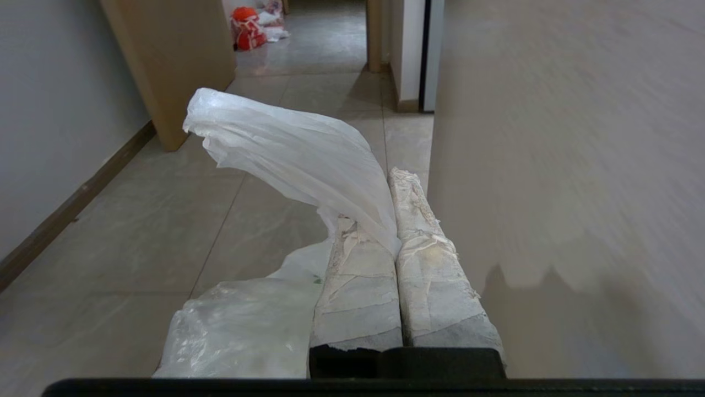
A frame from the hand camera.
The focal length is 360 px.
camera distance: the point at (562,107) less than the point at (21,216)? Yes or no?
Yes

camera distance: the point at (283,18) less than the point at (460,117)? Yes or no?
No

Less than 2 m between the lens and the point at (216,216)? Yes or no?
Yes

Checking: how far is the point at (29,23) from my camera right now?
1.200 m

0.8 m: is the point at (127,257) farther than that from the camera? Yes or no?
Yes

